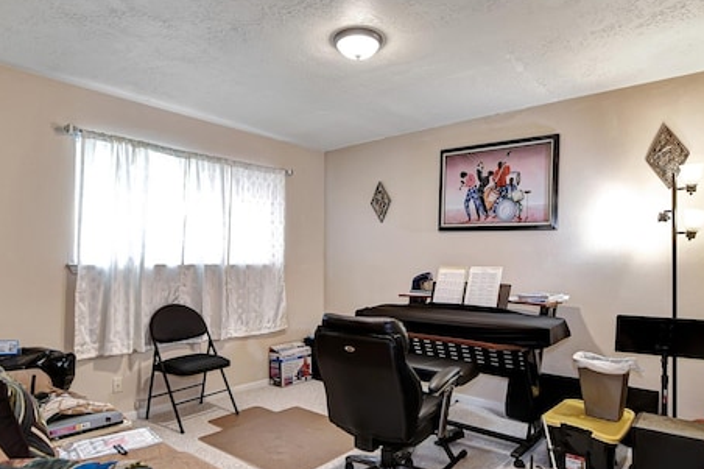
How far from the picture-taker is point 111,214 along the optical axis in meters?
3.54

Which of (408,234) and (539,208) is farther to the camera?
(408,234)

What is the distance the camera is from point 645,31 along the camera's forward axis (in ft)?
8.13

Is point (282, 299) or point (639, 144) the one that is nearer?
point (639, 144)

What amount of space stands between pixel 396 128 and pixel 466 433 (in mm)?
2842

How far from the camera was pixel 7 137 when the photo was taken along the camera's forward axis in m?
3.13

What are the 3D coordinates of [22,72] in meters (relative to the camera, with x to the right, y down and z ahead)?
(-2.21, -1.08, 3.21)

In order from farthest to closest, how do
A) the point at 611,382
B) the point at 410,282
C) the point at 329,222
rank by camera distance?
the point at 329,222
the point at 410,282
the point at 611,382

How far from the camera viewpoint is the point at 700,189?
2.93 metres

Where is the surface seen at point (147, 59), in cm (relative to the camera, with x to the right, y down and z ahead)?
(-130, -111, 300)

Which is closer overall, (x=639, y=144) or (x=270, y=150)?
(x=639, y=144)

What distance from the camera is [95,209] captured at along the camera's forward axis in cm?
348

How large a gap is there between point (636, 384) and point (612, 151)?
66.9 inches

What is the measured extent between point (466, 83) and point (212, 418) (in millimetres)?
3275

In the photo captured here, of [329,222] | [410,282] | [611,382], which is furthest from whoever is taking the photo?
[329,222]

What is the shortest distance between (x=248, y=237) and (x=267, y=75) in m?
1.74

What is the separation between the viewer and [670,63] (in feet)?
9.34

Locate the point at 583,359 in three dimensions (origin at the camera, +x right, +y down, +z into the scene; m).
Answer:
(1.42, 0.76, 2.64)

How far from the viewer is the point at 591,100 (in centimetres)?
342

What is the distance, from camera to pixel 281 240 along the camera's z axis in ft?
15.6

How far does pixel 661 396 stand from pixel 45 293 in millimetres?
4252

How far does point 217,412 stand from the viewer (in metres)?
3.79

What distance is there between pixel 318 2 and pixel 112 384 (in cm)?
313
